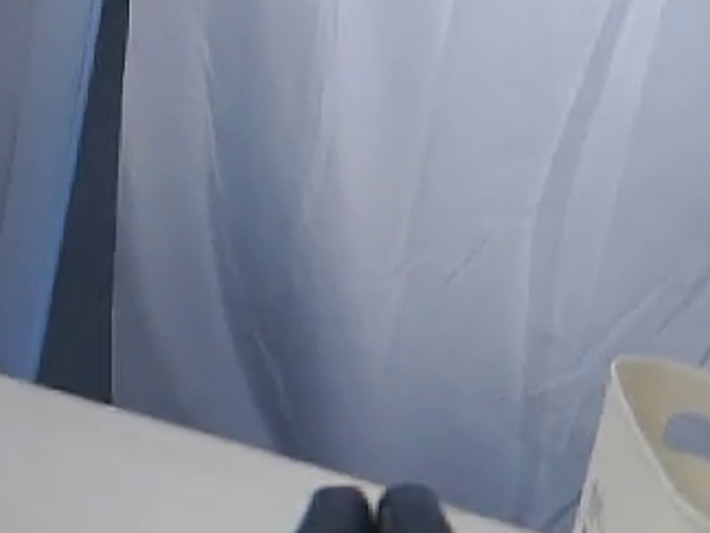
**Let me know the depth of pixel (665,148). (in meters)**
Approx. 0.803 m.

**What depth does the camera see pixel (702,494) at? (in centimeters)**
Approx. 64.2 cm.

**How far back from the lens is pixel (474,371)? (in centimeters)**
Approx. 87.0 cm.

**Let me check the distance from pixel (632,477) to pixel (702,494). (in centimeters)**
Approx. 16.9 cm.

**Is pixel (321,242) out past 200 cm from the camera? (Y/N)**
N.

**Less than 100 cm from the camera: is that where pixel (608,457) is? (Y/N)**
Y.

